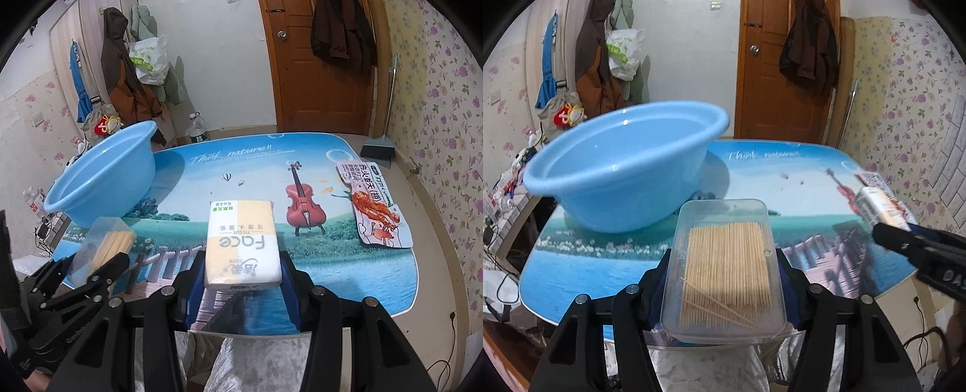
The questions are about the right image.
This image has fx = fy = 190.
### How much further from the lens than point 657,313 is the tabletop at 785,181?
19.3cm

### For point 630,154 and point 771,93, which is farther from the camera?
Point 771,93

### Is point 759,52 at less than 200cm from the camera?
Yes

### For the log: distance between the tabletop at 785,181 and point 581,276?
28.8cm

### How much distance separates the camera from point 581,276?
13.1cm

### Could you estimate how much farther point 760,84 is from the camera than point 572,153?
108.4cm

